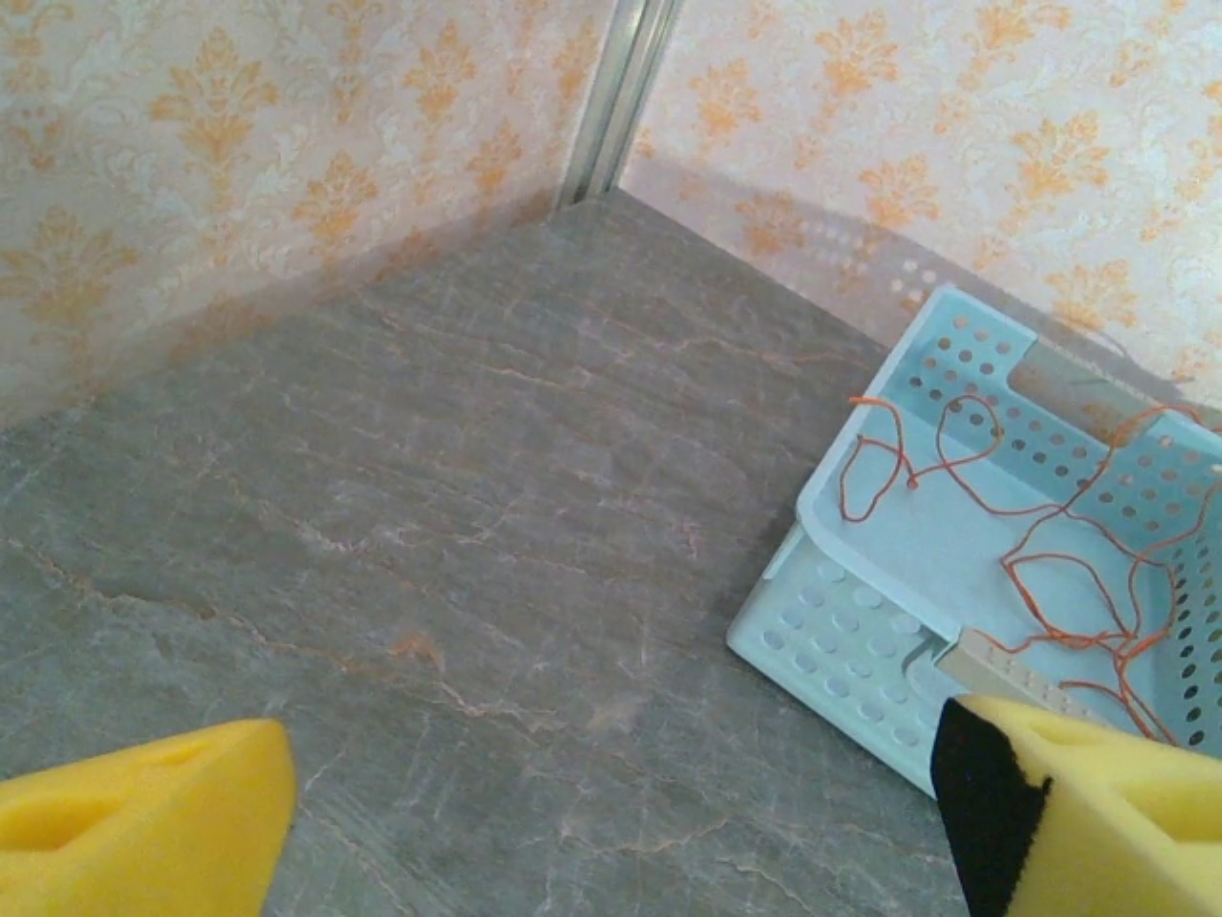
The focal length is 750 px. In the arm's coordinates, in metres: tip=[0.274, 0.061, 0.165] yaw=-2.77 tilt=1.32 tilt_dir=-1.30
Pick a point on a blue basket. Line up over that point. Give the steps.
Blue basket: pixel (860, 595)
Going straight down, the gripper lands: below the picture
Offset right in the picture ~ 0.118 m
Offset up in the picture ~ 0.114 m
Picture right, in the arm's axes = (cos(yaw), sin(yaw)) = (cos(-2.77), sin(-2.77)) = (-0.932, -0.363)
Picture up, in the arm's axes = (-sin(yaw), cos(yaw)) = (0.363, -0.932)
Move = offset right * picture right + offset up * picture up = 0.118 * (-0.932, -0.363) + 0.114 * (0.363, -0.932) = (-0.069, -0.149) m
New position = tip + move = (0.274, 0.061) + (-0.069, -0.149) = (0.205, -0.088) m
Distance to move = sqrt((-0.069)**2 + (-0.149)**2) = 0.164 m
Lined up already (within 0.02 m)? 0.164 >= 0.02, so no
